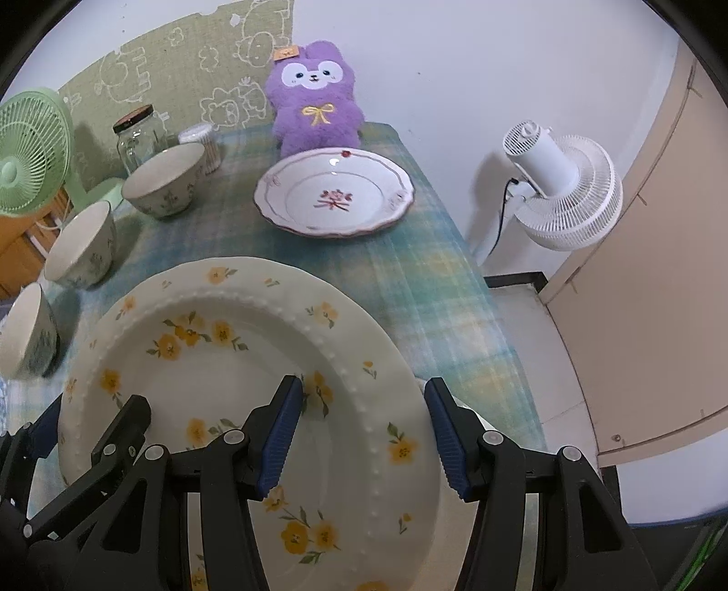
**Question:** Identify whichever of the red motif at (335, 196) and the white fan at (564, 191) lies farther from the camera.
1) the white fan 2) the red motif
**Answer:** 1) the white fan

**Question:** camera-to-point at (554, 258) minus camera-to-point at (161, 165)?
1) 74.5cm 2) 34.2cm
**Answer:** 1) 74.5cm

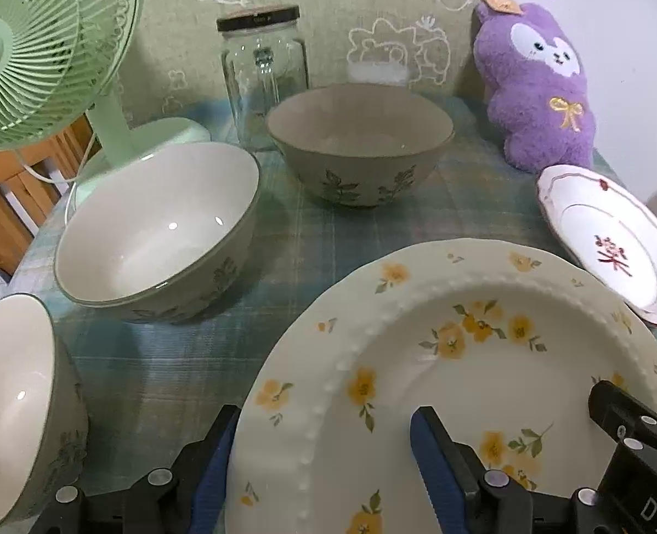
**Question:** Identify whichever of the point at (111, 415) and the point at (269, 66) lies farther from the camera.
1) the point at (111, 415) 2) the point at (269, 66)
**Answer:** 2) the point at (269, 66)

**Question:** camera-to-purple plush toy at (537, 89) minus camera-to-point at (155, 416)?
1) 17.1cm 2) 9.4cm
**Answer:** 2) 9.4cm

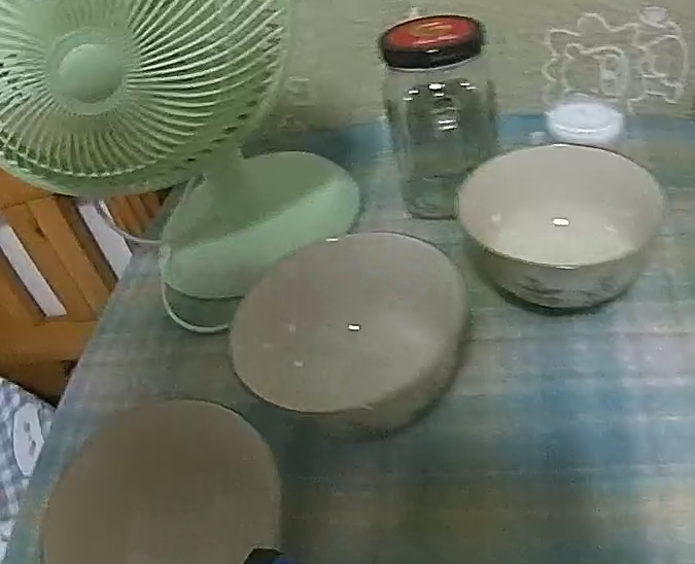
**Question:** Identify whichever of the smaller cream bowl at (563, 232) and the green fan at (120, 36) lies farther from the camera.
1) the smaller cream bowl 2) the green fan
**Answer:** 1) the smaller cream bowl

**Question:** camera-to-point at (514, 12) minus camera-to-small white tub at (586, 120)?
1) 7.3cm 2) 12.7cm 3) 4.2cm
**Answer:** 1) 7.3cm

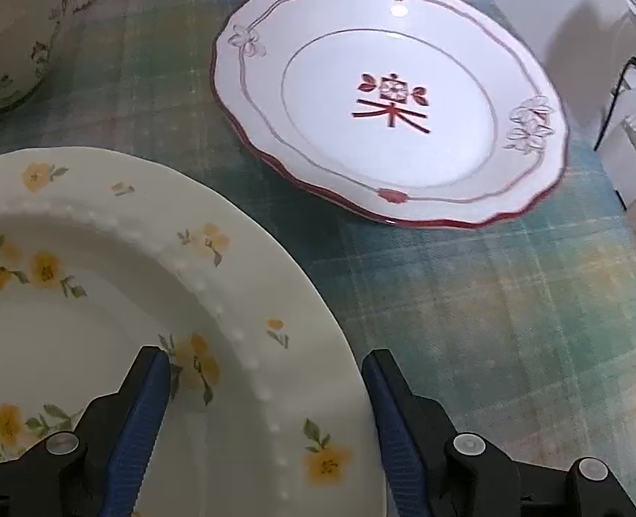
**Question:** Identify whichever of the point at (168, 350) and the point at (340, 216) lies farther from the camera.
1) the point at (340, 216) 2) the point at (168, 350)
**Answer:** 1) the point at (340, 216)

